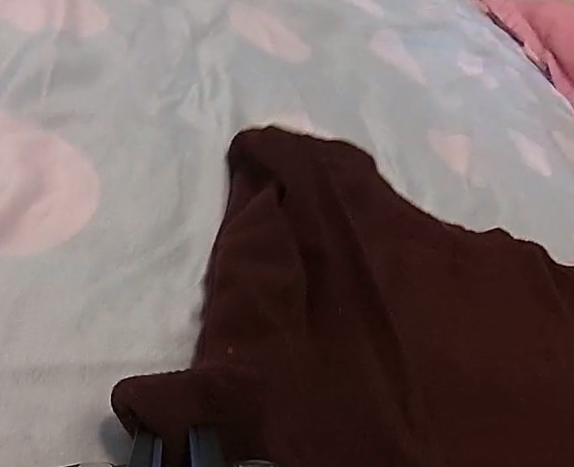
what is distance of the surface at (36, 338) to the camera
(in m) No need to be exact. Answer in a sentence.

The camera is separated from the surface at (36, 338) by 0.18 meters.

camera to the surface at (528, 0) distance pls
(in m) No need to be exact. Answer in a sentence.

From the viewpoint of this photo, the surface at (528, 0) is 1.09 meters away.

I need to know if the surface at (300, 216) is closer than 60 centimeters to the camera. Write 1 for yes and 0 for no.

1

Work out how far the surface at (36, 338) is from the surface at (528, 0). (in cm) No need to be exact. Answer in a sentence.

The surface at (528, 0) lies at a distance from the surface at (36, 338) of about 118 centimeters.

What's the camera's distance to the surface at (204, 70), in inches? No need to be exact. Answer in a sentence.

Seen from the camera, the surface at (204, 70) lies at a depth of 14 inches.

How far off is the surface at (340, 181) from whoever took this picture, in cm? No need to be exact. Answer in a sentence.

The depth of the surface at (340, 181) is 28 centimeters.

